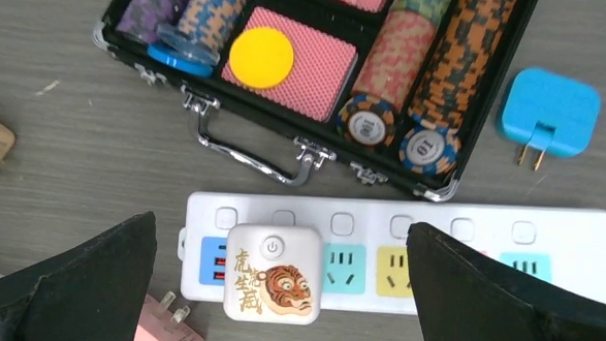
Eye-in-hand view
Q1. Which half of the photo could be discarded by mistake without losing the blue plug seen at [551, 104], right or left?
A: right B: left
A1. B

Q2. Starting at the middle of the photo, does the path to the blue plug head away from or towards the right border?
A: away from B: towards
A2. B

